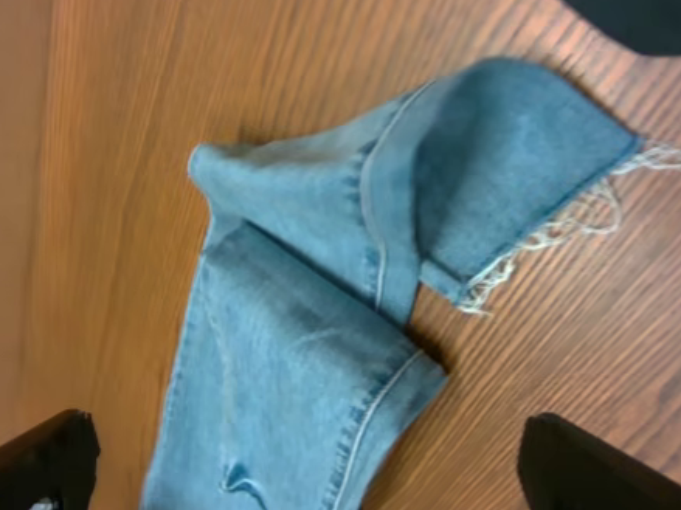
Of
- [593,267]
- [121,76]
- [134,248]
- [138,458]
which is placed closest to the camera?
[593,267]

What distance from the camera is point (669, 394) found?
239 mm

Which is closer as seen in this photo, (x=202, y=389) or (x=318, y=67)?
(x=318, y=67)

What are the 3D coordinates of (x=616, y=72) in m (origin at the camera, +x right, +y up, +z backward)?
(0.117, 0.078, -0.220)

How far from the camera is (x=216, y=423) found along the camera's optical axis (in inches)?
16.80

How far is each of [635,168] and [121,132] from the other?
1.264ft

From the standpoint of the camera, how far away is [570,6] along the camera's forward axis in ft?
0.728

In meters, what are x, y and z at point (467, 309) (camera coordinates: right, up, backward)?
(0.070, -0.030, -0.284)

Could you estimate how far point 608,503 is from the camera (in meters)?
0.071

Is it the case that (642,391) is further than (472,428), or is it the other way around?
(472,428)

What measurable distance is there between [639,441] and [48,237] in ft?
1.892

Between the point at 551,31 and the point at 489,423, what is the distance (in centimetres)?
20.8

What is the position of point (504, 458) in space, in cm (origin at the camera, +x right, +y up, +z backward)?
(9.4, -11.7, -29.4)

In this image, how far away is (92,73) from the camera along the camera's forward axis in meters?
0.434

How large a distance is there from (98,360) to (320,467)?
0.362 meters

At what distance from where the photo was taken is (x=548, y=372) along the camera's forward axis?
26.8cm

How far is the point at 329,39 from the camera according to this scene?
293 mm

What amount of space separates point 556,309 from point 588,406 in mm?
52

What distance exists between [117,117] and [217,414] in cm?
27.3

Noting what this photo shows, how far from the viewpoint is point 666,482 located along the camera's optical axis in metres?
0.069

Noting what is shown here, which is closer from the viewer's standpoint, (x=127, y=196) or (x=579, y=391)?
(x=579, y=391)

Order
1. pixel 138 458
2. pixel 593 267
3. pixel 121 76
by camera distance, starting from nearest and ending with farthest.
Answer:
pixel 593 267 → pixel 121 76 → pixel 138 458

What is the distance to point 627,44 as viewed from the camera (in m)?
0.214
